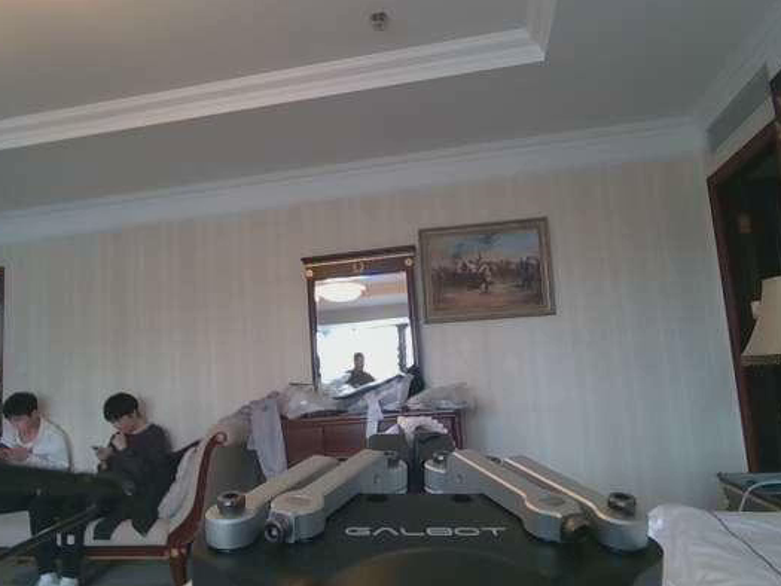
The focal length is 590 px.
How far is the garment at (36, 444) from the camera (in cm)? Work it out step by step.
Real size ≈ 39.8 cm
Edges: (5, 444), (67, 444)
Size in pixels = 67 - 5 = 62 px
Depth = focal length · real size / size in pixels = 590 · 39.8 / 62 = 378.7 cm
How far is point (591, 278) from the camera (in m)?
3.560
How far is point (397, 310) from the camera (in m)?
3.726
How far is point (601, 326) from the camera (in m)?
3.518
